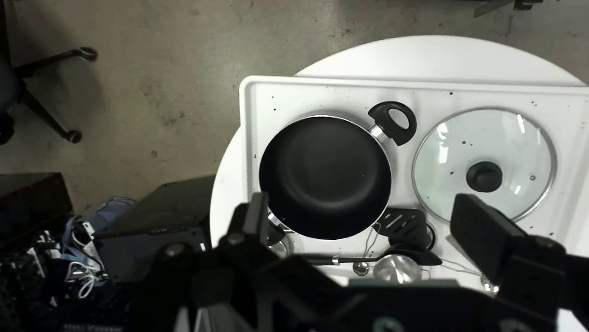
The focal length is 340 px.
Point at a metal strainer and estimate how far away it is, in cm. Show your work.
Location: (397, 269)
Endpoints: (374, 266), (421, 271)
Size in the image = √((421 - 374)² + (271 - 266)²) = 47 px
Real size ≈ 10.1 cm
Depth = focal length · real size / size in the image = 340 · 10.1 / 47 = 73.1 cm
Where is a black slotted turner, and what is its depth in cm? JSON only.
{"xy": [407, 226], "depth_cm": 69.8}
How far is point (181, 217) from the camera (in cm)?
128.2
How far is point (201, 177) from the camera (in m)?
1.742
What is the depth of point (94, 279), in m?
1.752
